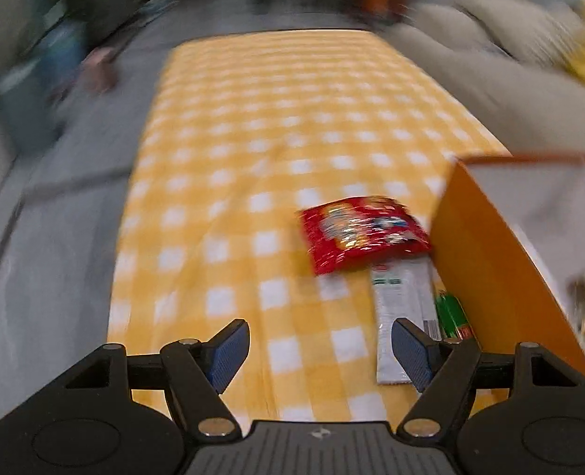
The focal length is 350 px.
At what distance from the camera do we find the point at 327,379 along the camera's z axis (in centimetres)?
26.8

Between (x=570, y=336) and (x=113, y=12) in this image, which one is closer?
(x=570, y=336)

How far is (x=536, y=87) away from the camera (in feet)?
2.40

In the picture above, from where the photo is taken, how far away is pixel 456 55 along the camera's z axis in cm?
89.1

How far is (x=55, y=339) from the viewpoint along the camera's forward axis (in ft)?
2.32

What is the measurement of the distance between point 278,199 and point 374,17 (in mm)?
2709

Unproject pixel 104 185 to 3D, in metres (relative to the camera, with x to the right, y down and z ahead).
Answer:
(-0.668, -0.183, 1.104)

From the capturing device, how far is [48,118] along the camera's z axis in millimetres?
1258

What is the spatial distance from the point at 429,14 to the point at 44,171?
1637mm

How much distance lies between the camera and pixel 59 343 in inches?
27.63

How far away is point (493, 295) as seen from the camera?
23.9 cm

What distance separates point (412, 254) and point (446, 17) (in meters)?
1.08

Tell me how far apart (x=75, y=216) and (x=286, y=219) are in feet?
3.10

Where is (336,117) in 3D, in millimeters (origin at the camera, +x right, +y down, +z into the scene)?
(70, -199, 550)

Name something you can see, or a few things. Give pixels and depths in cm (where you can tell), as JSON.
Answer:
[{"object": "checked cloth", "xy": [272, 127], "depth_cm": 53.0}, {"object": "red packet", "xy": [361, 232], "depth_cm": 32.9}, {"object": "white packet", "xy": [396, 305], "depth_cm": 30.4}, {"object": "orange box", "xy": [497, 272]}]

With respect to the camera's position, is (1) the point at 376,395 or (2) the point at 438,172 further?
(2) the point at 438,172

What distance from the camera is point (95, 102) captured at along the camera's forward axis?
1621mm

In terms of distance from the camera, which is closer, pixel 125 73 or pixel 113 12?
pixel 125 73
